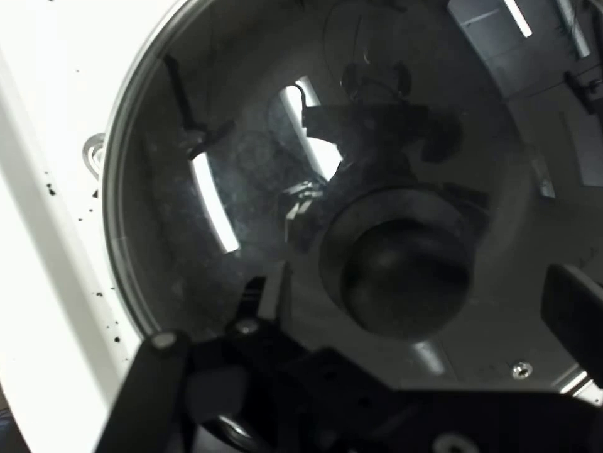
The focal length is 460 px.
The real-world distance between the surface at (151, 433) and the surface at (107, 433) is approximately 0.008 metres.
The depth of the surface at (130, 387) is 0.095 metres.
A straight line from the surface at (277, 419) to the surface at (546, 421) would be 0.054 metres long.
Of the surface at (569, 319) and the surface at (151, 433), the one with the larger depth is the surface at (569, 319).
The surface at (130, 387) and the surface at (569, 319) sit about 0.127 metres from each other.
